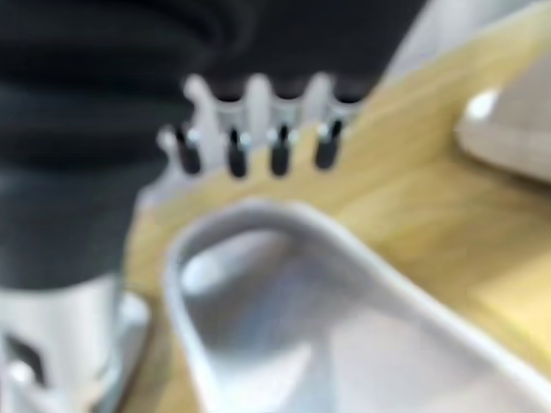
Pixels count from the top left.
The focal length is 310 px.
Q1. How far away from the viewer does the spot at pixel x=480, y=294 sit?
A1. It's 13.0 centimeters away.

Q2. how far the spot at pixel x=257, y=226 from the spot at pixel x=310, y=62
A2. Best guess: 10.7 centimeters.

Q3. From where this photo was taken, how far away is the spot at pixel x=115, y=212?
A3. I'd say 6.3 centimeters.

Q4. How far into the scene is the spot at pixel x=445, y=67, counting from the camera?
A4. Its depth is about 23.6 centimeters.

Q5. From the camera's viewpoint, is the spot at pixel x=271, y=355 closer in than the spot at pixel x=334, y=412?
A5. nope

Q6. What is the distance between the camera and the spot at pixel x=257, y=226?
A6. It's 16.4 centimeters away.

